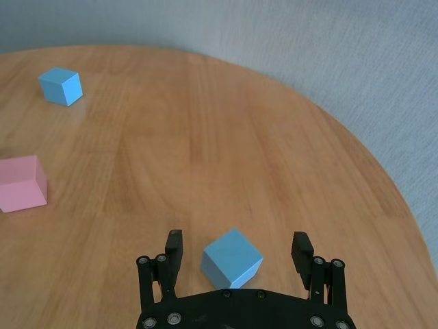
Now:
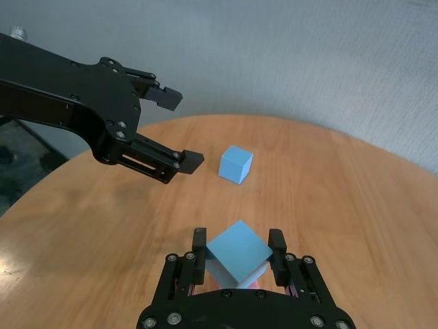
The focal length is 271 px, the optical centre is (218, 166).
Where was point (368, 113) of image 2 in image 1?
[217, 29]
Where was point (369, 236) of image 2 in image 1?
[194, 135]
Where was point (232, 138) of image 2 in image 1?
[74, 67]
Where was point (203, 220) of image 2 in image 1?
[15, 141]
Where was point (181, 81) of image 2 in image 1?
[40, 20]
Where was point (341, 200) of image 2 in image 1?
[177, 109]
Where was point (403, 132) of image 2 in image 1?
[249, 44]
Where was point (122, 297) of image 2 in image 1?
out of view
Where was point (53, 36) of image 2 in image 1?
out of view
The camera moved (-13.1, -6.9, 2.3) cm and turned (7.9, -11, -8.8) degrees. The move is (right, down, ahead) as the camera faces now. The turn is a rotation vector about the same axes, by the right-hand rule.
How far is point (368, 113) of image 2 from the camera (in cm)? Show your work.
In image 1: (217, 29)
Lens distortion: small
Without the rotation = (217, 29) rotated by (-7.9, 11, 8.8) degrees = (286, 76)
Parallax in x = 286 - 368 = -82 px
Pixels from centre = 286 - 218 = 68 px
Depth = (focal length * move right - pixels from centre * move ahead) / parallax = (271 * (-13.1) - 68 * 2.3) / (-82) = (-3550.1 - 156.4) / (-82) = -3706.5 / (-82) = 45.2 cm
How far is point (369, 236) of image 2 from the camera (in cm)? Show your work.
In image 1: (194, 135)
Lens distortion: small
Without the rotation = (194, 135) rotated by (-7.9, 11, 8.8) degrees = (248, 173)
Parallax in x = 248 - 369 = -121 px
Pixels from centre = 248 - 218 = 30 px
Depth = (focal length * move right - pixels from centre * move ahead) / parallax = (271 * (-13.1) - 30 * 2.3) / (-121) = (-3550.1 - 69) / (-121) = -3619.1 / (-121) = 29.9 cm
